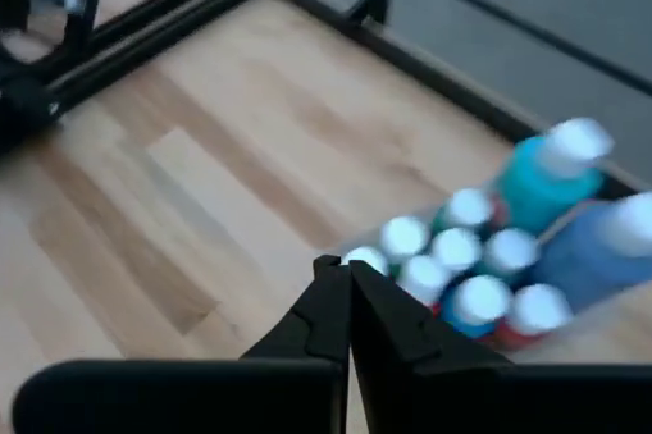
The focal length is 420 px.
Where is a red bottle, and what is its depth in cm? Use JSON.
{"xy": [538, 314], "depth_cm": 24.4}
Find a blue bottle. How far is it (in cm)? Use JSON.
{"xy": [607, 254], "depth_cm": 21.5}
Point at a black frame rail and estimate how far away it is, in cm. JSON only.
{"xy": [81, 68], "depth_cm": 47.0}
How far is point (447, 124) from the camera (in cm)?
44.2
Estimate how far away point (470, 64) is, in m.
1.703
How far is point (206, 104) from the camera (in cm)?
46.0
